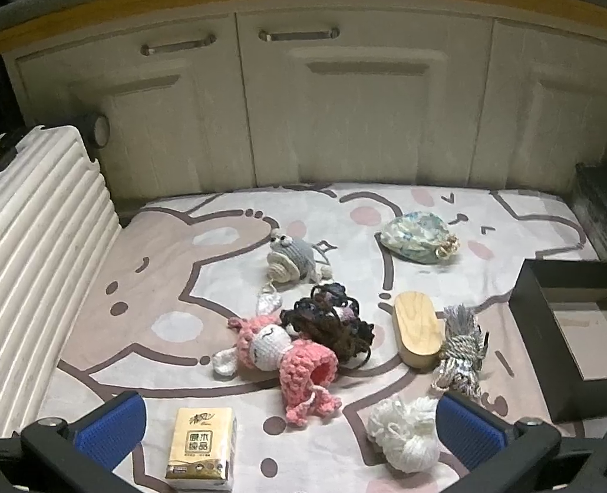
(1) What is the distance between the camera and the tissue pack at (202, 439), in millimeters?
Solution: 352 mm
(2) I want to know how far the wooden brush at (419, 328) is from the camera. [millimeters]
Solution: 448 mm
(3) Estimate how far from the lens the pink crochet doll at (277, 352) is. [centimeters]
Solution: 41.2 cm
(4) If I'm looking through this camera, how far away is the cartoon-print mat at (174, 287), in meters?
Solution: 0.547 m
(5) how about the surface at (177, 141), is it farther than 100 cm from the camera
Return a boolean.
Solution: False
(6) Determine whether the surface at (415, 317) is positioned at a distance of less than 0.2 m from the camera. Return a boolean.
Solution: False
